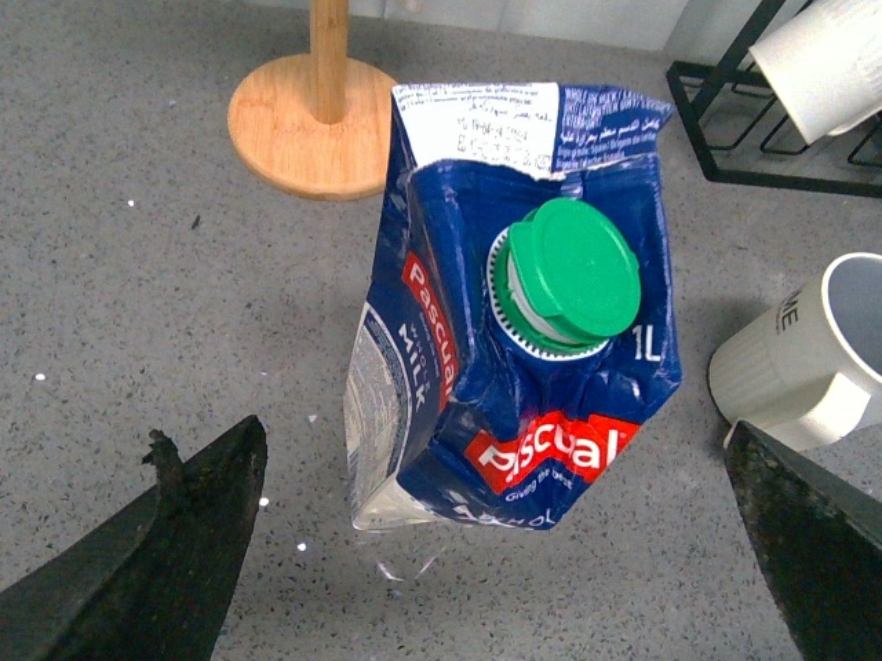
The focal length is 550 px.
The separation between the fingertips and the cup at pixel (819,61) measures 38.9 centimeters.
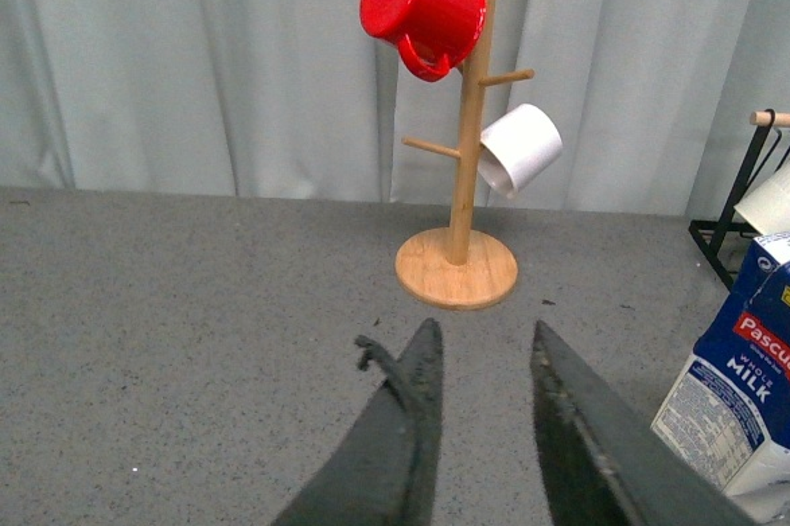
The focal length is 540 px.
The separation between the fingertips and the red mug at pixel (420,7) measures 32.5 centimeters.
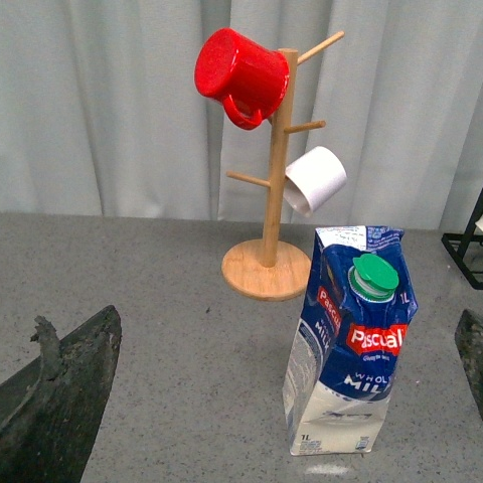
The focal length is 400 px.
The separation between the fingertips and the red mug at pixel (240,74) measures 32.4 centimeters.
